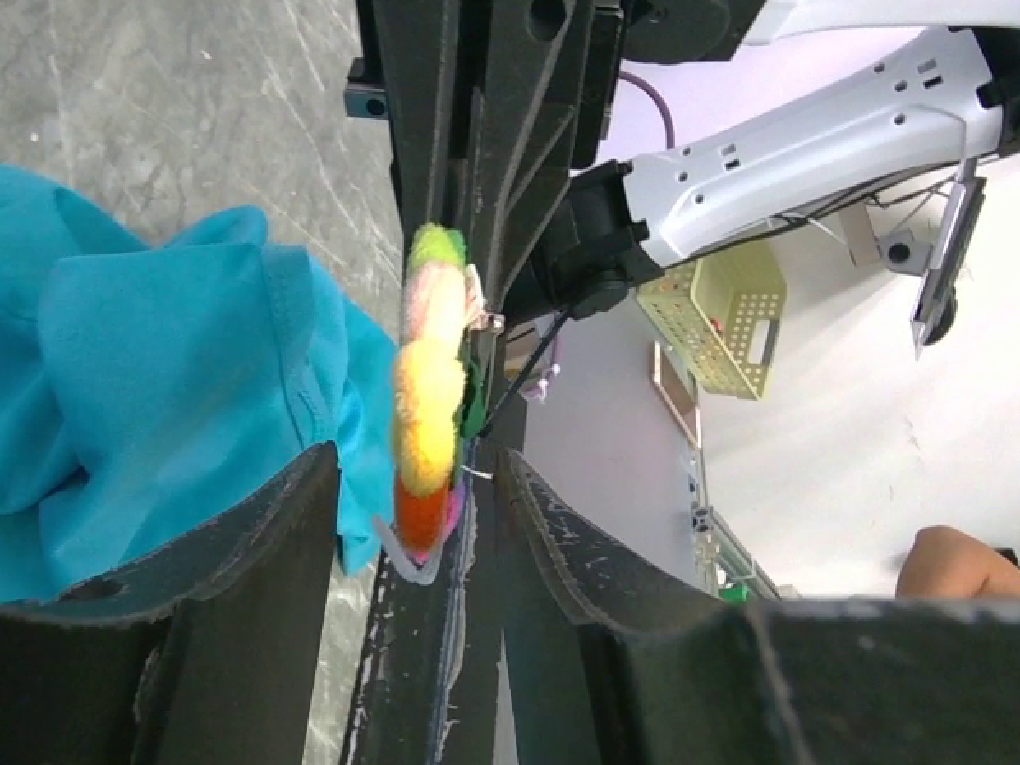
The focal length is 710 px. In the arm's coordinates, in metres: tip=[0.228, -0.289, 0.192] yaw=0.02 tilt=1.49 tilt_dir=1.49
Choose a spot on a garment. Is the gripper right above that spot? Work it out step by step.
Garment: pixel (28, 406)
Spot straight below the gripper: (31, 594)
Offset right in the picture ~ -0.031 m
Offset up in the picture ~ 0.052 m
Picture right, in the arm's axes = (cos(yaw), sin(yaw)) = (cos(0.02), sin(0.02)) = (1.000, 0.020)
Picture up, in the arm's axes = (-sin(yaw), cos(yaw)) = (-0.020, 1.000)
Move = offset right * picture right + offset up * picture up = -0.031 * (1.000, 0.020) + 0.052 * (-0.020, 1.000) = (-0.032, 0.051) m
Goal = tip + move = (0.228, -0.289) + (-0.032, 0.051) = (0.196, -0.238) m
Length of the move = sqrt((-0.032)**2 + 0.051**2) = 0.060 m
Lined up (within 0.02 m)? 0.060 >= 0.02, so no
